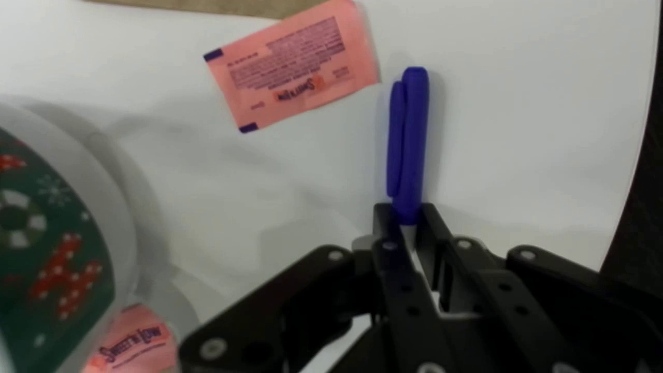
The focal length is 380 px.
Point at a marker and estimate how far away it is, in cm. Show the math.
Position in the image: (413, 140)
Endpoints: (403, 225), (410, 67)
Apparent span = √((410 − 403)² + (225 − 67)²) = 158 px
Actual span ≈ 6.4 cm
Depth = focal length × actual span / apparent span = 380 × 6.4 / 158 = 15.4 cm
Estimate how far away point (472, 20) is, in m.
0.147
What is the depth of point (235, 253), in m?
0.179
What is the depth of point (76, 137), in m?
0.160
